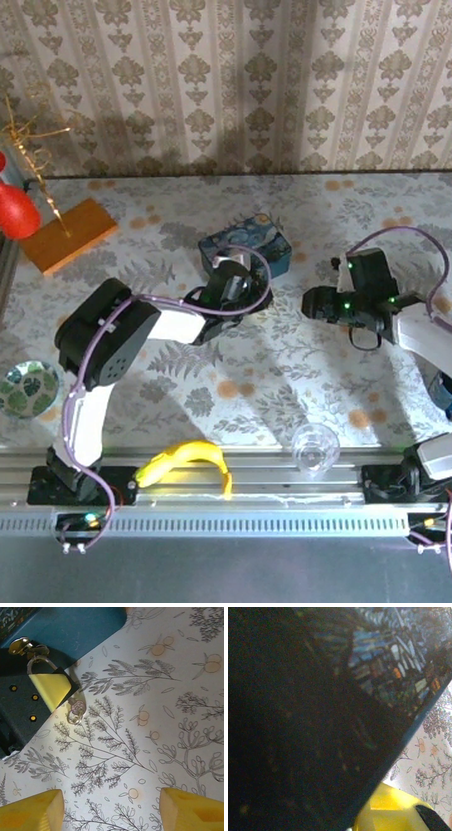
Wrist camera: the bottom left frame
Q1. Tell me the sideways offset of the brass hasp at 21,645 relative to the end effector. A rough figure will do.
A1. 3 inches left.

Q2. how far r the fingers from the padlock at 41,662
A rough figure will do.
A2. Approximately 6 inches.

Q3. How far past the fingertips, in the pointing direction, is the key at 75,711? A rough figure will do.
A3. Approximately 5 inches.

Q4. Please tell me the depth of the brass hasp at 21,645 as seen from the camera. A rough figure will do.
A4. Approximately 6 inches.

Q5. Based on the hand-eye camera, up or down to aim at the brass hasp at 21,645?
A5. Up.

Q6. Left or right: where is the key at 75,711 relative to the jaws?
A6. Left.

